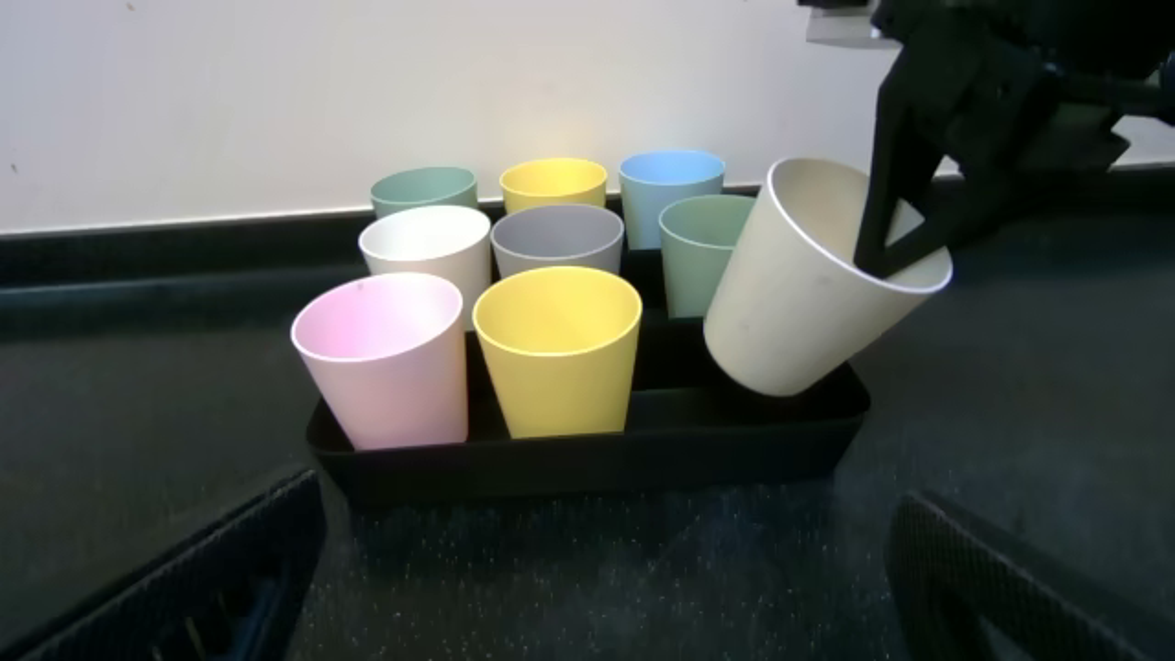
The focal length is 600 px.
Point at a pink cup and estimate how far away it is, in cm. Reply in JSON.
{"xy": [382, 358], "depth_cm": 23.4}
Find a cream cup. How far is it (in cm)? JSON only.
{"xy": [806, 276], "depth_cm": 21.4}
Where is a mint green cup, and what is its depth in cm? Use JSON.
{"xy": [698, 257], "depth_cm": 31.2}
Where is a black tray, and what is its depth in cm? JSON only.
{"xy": [606, 465], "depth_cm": 26.9}
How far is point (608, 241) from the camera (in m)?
0.345
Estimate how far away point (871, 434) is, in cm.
31.0
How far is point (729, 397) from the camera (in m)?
0.336
